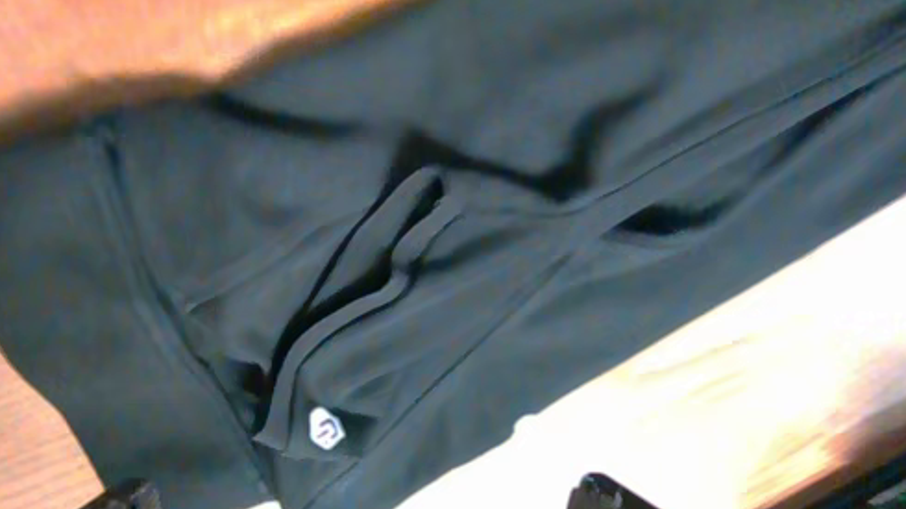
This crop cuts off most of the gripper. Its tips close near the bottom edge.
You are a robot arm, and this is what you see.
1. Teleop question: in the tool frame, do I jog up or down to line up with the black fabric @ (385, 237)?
Go down.
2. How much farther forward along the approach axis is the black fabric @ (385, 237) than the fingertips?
The black fabric @ (385, 237) is 17.7 cm ahead.
